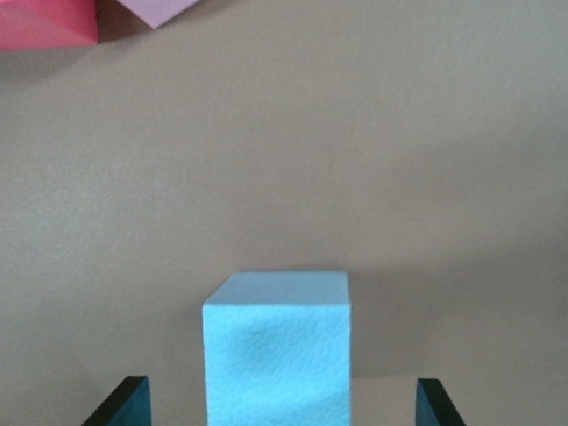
TCP lateral offset to the light blue block at (277,327) ... Left: 0.3 centimeters
fingertip plane to the light blue block at (277,327) ... 1.3 centimeters
